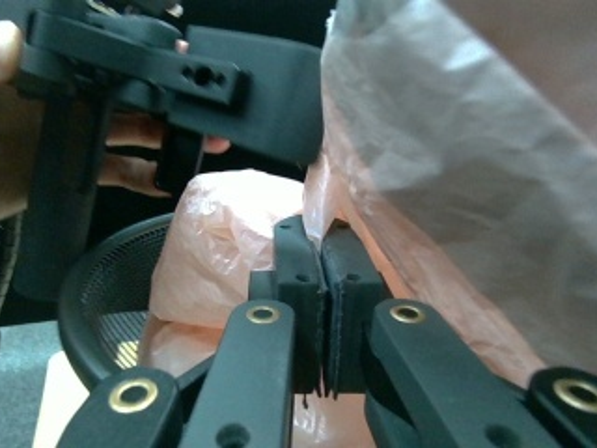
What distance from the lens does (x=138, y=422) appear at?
5.0 centimetres

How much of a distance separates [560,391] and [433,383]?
0.018 m

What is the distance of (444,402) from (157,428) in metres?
0.037

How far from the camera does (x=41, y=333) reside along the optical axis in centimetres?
155.1

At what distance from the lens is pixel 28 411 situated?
120.2 centimetres

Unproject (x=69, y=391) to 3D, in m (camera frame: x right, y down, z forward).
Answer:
(-0.268, 0.196, 0.459)

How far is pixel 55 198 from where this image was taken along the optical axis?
0.551ft

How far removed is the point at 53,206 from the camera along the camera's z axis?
0.169m

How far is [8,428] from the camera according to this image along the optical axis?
1133 millimetres

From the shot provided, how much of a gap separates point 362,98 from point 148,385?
79 mm

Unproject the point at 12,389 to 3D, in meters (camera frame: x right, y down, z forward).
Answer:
(-0.945, 0.545, 1.275)

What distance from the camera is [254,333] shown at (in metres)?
0.067

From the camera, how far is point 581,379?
61 mm

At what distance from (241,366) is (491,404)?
3.4cm

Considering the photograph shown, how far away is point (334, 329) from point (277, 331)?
0.062ft

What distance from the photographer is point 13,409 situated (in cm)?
119.7

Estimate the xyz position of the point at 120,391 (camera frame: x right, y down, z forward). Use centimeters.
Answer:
(-2.5, 2.3, 5.5)
